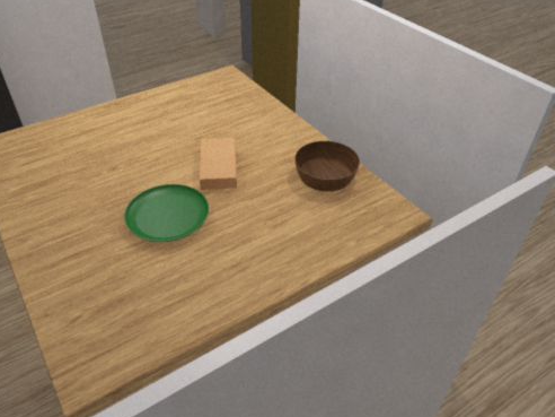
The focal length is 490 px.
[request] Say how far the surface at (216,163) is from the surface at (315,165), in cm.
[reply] 21.5
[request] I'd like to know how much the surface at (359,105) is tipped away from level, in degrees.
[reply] 90
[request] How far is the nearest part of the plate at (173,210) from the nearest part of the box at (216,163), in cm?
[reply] 1.6
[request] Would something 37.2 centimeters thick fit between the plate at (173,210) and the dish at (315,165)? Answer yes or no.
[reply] No.
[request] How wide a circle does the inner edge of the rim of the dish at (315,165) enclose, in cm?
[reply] 13.1
